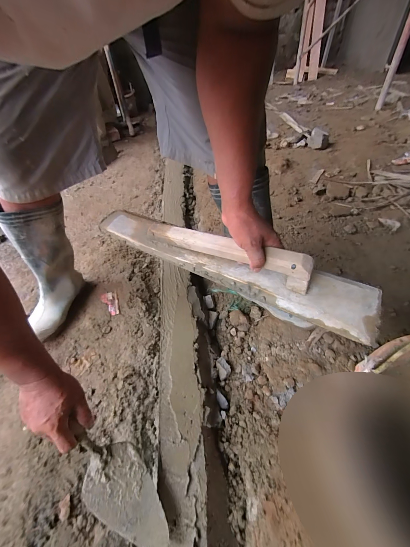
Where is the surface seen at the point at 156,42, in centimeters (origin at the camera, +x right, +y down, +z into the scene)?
(-7.0, -32.9, 34.5)

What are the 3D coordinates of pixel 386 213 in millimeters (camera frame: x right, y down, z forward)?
(676, -220, 882)

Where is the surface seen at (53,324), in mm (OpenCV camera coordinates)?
(-425, 144, 638)

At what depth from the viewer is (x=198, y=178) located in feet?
4.040

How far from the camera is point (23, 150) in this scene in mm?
437

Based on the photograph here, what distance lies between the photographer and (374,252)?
75.6cm

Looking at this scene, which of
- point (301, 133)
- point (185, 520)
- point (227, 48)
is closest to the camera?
point (227, 48)

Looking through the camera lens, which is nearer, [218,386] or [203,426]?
[203,426]

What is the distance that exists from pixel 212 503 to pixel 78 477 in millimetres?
274

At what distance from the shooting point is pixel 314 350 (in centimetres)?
54.9

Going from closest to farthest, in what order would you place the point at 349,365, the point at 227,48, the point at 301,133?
1. the point at 227,48
2. the point at 349,365
3. the point at 301,133

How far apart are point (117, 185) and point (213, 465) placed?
4.590 ft

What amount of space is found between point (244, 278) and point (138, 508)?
0.405 metres

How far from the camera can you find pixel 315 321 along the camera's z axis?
0.387 m

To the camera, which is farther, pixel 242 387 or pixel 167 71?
pixel 242 387

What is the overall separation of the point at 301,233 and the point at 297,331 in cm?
41.6

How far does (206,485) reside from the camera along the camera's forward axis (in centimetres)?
37.4

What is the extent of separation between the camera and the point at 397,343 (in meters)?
0.317

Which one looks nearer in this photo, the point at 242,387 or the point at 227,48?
the point at 227,48

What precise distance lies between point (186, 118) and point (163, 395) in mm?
548

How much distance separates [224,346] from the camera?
59.6 centimetres

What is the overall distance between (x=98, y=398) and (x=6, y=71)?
642mm

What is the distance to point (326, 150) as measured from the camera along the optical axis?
1.312 metres
